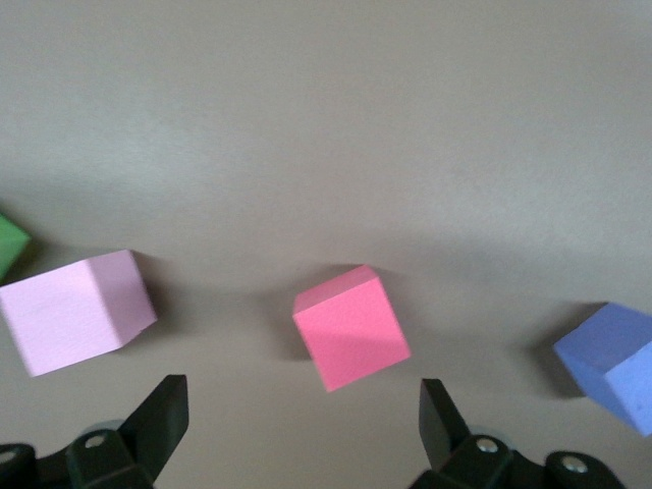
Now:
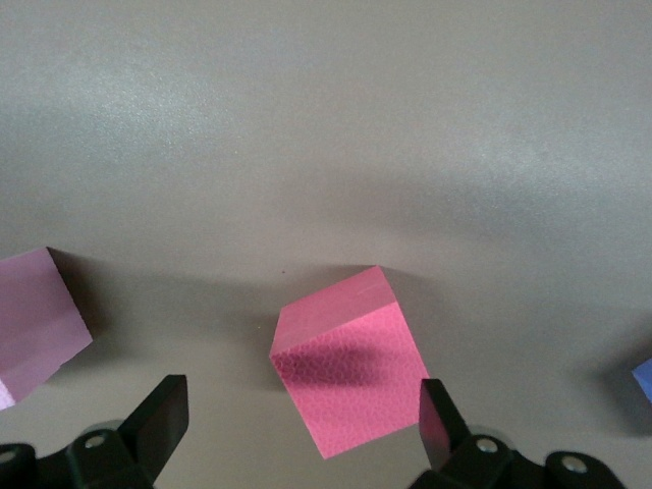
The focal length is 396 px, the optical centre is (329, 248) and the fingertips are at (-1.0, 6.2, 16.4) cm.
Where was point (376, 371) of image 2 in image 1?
[366, 329]
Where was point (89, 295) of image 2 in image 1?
[157, 285]
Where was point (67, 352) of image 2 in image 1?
[142, 324]
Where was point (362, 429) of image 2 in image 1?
[357, 368]
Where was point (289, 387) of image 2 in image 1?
[305, 338]
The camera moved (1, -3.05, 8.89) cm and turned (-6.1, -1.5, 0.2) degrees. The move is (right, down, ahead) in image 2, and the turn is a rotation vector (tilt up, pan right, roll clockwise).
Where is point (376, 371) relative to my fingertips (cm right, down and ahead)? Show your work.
In image 1: (366, 329)
Lens distortion: small
Corrected for the turn = (366, 329) rotated by (6.1, 1.5, -0.2) degrees = (376, 286)
Parallax in y = 286 - 371 = -85 px
Pixels from centre = 286 - 248 = 38 px
Depth = (focal length * move down - pixels from centre * move ahead) / parallax = (396 * (-3.05) - 38 * 8.89) / (-85) = (-1207.8 - 337.82) / (-85) = -1545.62 / (-85) = 18.2 cm
Right of the camera = (x - centre x) * depth / focal length = (376 - 329) * 18.2 / 396 = 2.2 cm
Down from the camera = (y - centre y) * depth / focal length = (371 - 248) * 18.2 / 396 = 5.7 cm
From the fingertips = (right, down, depth) - fingertips = (2.2, 5.7, 18.2) - (-1.0, 6.2, 16.4) = (3.2, -0.5, 1.8) cm
If I closed now, would that point be between the fingertips? no
